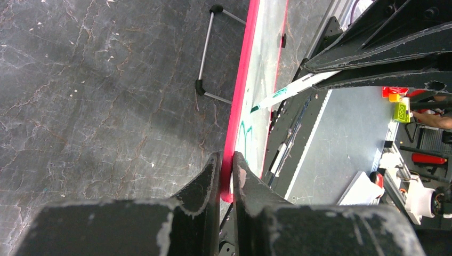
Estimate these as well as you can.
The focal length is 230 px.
Which border of the frame, right or left, lies furthest from the marker at (311,79)?
left
A point one quarter of the way from the thin metal leg at (226,13) toward the marker at (311,79) lies on which side of the thin metal leg at (226,13), right or left?
right
If you convert top-origin pixel y to y-up coordinates using y' = height - y, which has the smaller y', the thin metal leg at (226,13) or the marker at (311,79)?
the marker
